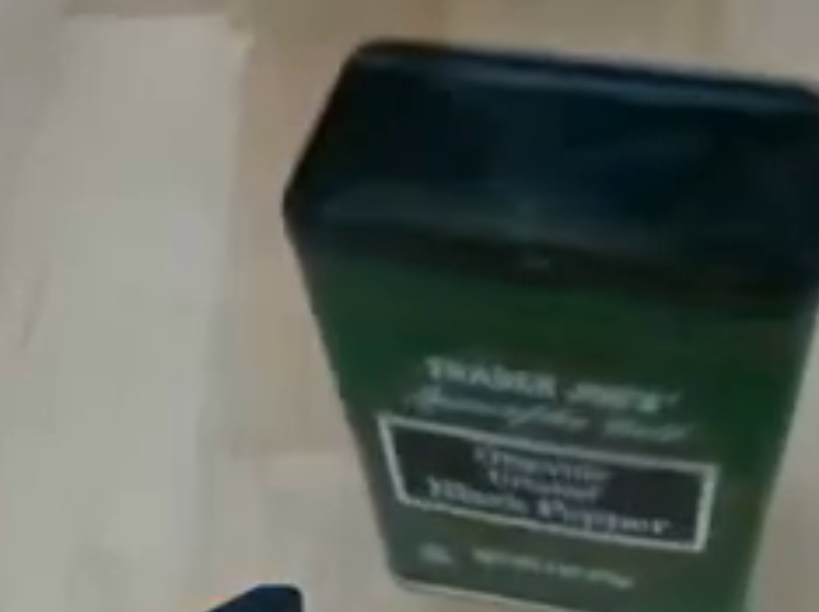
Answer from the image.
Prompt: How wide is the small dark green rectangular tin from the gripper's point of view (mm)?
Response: 55 mm.

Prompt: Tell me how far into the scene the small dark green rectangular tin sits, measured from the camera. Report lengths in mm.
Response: 122 mm.

